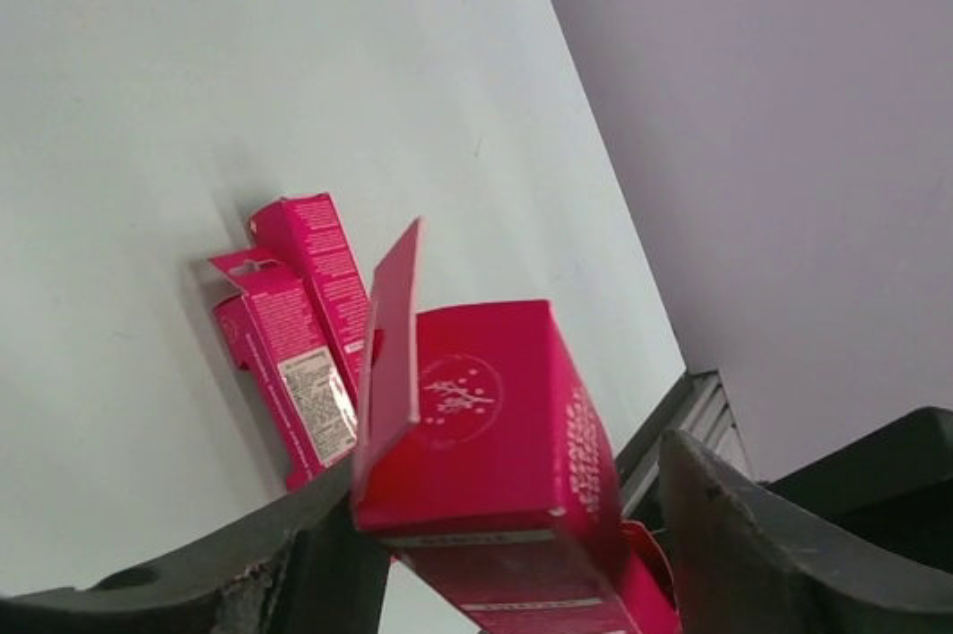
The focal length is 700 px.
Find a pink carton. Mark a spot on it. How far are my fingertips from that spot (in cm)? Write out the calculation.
Where the fingertips would meet: at (527, 446), depth ≈ 14.9 cm
Pink carton: at (269, 326), depth ≈ 34.1 cm
Ahead = object depth − fingertip depth = 34.1 − 14.9 = 19.2 cm
Right of the fingertips ≈ -12.8 cm
Down from the fingertips ≈ -3.6 cm
Straight-line distance = √(ahead² + right² + down²) = √(19.2² + (-12.8)² + (-3.6)²) = 23.4 cm
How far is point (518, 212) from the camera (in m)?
0.613
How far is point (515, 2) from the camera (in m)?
0.690
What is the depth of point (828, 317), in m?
0.837
